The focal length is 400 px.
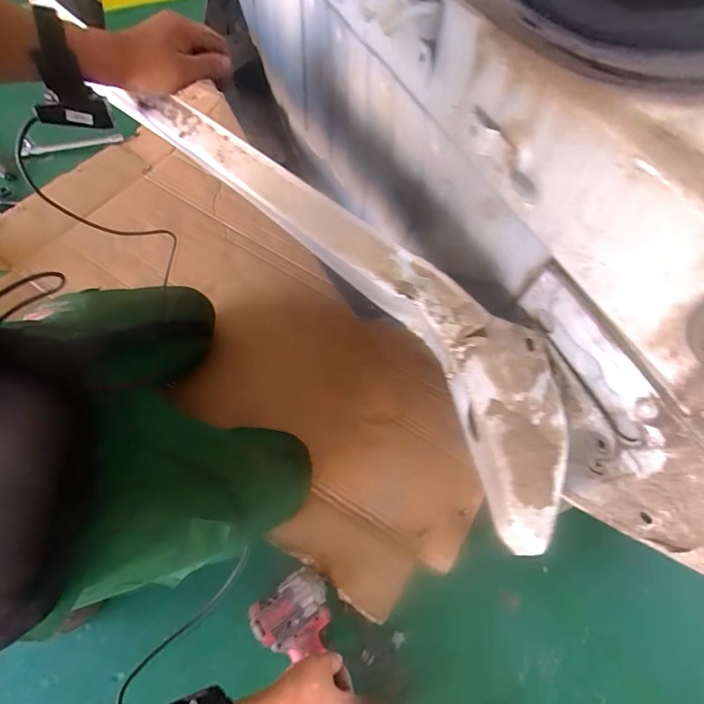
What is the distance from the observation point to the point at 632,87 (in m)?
0.19

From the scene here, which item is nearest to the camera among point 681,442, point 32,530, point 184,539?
point 681,442

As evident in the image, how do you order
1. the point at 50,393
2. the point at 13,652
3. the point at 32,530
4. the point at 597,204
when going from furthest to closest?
the point at 13,652 → the point at 50,393 → the point at 32,530 → the point at 597,204

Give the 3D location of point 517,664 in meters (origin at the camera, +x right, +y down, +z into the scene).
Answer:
(0.278, 0.526, 0.670)

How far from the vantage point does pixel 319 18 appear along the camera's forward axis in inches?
17.66

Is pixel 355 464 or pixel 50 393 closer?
pixel 50 393

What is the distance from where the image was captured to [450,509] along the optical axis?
69.6 cm

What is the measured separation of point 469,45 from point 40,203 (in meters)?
1.09

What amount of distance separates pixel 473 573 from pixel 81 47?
94.1cm

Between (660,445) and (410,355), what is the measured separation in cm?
53.9

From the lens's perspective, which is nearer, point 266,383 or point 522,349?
point 522,349

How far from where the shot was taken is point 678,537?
0.29 m

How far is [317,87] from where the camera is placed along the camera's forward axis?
0.54 metres

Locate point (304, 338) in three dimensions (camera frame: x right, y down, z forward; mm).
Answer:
(-98, -29, 829)

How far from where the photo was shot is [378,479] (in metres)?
0.73

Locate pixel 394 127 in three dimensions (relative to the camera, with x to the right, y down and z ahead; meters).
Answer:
(0.044, -0.229, 0.406)

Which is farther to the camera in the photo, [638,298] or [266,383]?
[266,383]

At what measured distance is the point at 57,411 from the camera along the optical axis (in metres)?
0.44

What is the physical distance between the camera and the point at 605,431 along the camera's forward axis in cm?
28.4

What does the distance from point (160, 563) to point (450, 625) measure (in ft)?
1.77

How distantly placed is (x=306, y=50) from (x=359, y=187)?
0.18m

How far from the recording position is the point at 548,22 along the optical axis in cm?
20.5

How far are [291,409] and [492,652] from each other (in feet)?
1.82
